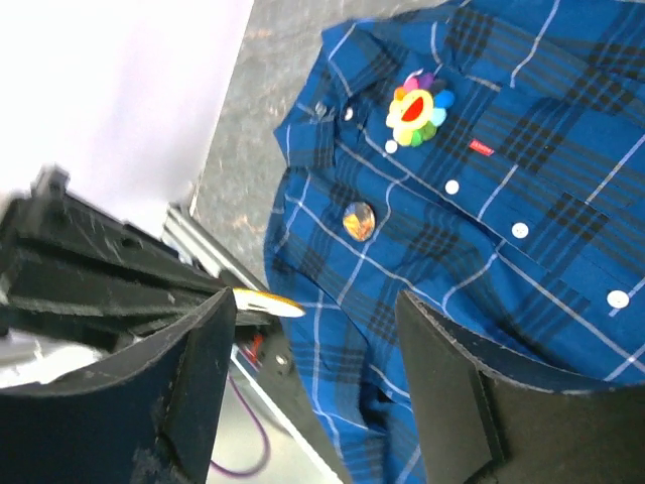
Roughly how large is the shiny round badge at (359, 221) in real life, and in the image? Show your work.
True size ≈ 4.4 cm
Endpoints: (359, 202), (359, 241)
Size in pixels = 241 - 202 = 39 px
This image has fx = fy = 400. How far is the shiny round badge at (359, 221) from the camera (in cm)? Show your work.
Depth = focal length * true size / size in pixels = 400 * 4.4 / 39 = 45.1 cm
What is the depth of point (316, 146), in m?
0.472
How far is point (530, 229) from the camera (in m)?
0.333
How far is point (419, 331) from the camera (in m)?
0.113
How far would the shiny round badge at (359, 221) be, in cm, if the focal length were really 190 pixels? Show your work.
Depth = focal length * true size / size in pixels = 190 * 4.4 / 39 = 21.4 cm
